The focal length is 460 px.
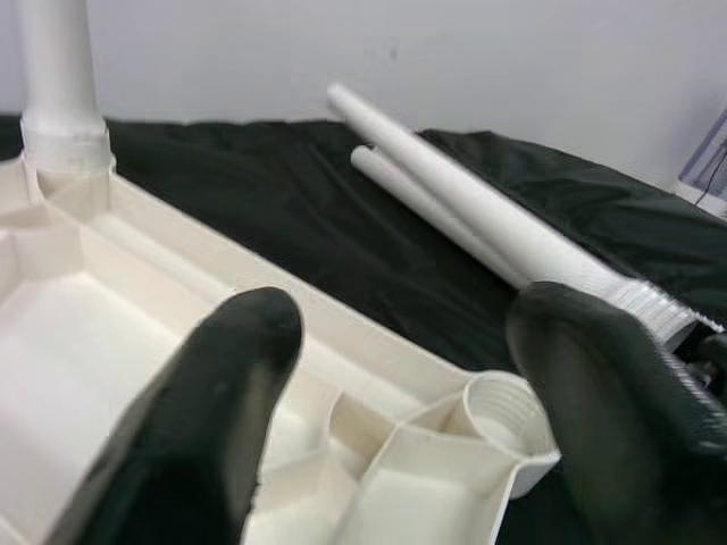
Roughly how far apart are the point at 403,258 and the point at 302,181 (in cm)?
15.6

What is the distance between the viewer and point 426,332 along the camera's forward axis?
1.156 feet

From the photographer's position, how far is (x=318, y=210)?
47.1 cm

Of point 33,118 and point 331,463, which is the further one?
point 33,118

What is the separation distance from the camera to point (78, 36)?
13.09 inches

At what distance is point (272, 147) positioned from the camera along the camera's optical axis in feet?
1.738

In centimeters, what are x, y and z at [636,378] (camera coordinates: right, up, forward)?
(3.8, -1.5, 6.4)

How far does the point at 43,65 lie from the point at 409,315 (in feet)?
1.047

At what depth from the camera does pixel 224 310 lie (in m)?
0.089

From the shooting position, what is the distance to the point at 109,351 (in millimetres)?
233

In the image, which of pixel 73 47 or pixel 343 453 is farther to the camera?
pixel 73 47

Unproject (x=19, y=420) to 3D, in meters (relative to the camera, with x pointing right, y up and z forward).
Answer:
(-0.145, -0.063, 0.193)

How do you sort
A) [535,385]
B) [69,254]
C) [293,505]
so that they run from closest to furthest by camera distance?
[535,385]
[293,505]
[69,254]

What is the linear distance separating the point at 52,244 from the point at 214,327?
0.755ft

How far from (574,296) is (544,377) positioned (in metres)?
0.016

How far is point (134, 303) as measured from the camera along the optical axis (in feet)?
0.846

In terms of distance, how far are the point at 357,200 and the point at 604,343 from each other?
0.441 m

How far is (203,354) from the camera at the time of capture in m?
0.068

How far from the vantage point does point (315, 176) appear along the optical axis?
521mm

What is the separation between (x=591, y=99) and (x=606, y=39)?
0.102 m

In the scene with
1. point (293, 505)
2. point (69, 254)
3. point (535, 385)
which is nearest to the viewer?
point (535, 385)

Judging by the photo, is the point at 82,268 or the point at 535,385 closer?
the point at 535,385

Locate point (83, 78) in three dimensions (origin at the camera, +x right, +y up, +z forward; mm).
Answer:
(-212, 145, 347)
